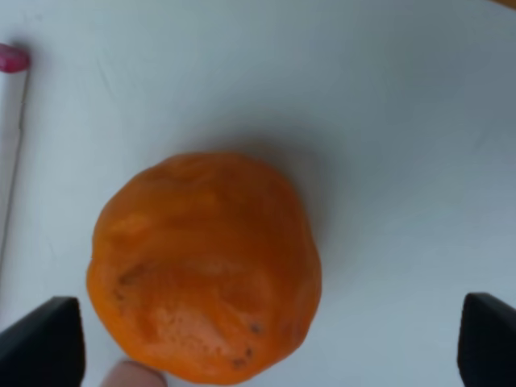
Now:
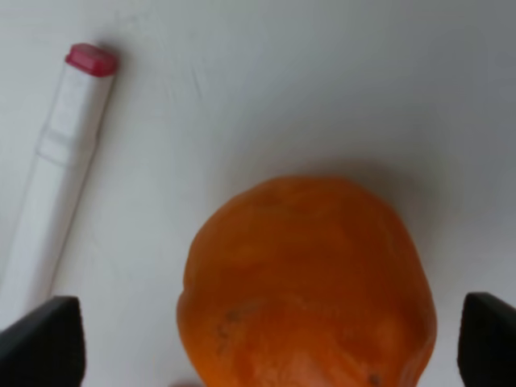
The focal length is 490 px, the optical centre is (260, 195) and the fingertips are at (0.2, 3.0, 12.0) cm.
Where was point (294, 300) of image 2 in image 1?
[179, 260]
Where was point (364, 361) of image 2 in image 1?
[245, 312]
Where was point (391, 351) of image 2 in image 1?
[269, 301]
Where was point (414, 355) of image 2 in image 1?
[292, 305]
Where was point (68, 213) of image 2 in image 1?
[2, 202]
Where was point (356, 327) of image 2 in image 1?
[234, 281]
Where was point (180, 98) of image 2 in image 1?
[91, 89]
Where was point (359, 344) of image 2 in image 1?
[239, 297]
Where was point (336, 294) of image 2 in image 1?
[216, 253]
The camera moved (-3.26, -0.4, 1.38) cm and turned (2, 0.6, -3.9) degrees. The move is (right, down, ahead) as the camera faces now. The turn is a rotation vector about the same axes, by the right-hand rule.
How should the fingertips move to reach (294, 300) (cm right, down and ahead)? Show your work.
Match in image 1: (179, 260)
Lens distortion: small
Corrected for the turn = (179, 260) rotated by (-2, -0.6, 3.9) degrees = (168, 272)
Shift in x = 168 − 294 = -126 px
Pixels from centre = 168 − 260 = -92 px
Depth = (focal length × move right − pixels from centre × move ahead) ÷ shift = (490 × (-3.26) − (-92) × 1.38) ÷ (-126) = (-1597.4 − (-126.96)) ÷ (-126) = -1470.44 ÷ (-126) = 11.7 cm
Right of the camera = (x − centre x) × depth ÷ focal length = (294 − 260) × 11.7 ÷ 490 = 0.8 cm
Down from the camera = (y − centre y) × depth ÷ focal length = (300 − 195) × 11.7 ÷ 490 = 2.5 cm
Offset = (right, down, depth) − fingertips = (0.8, 2.5, 11.7) − (0.2, 3.0, 12.0) = (0.6, -0.5, -0.3) cm
Between the fingers? yes
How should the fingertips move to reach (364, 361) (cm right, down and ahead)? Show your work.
Match in image 1: (245, 312)
Lens distortion: small
Corrected for the turn = (245, 312) rotated by (-2, -0.6, 3.9) degrees = (231, 329)
Shift in x = 231 − 364 = -133 px
Pixels from centre = 231 − 260 = -29 px
Depth = (focal length × move right − pixels from centre × move ahead) ÷ shift = (490 × (-3.26) − (-29) × 1.38) ÷ (-133) = (-1597.4 − (-40.02)) ÷ (-133) = -1557.38 ÷ (-133) = 11.7 cm
Right of the camera = (x − centre x) × depth ÷ focal length = (364 − 260) × 11.7 ÷ 490 = 2.5 cm
Down from the camera = (y − centre y) × depth ÷ focal length = (361 − 195) × 11.7 ÷ 490 = 4.0 cm
Offset = (right, down, depth) − fingertips = (2.5, 4.0, 11.7) − (0.2, 3.0, 12.0) = (2.3, 1.0, -0.3) cm
Between the fingers? maybe
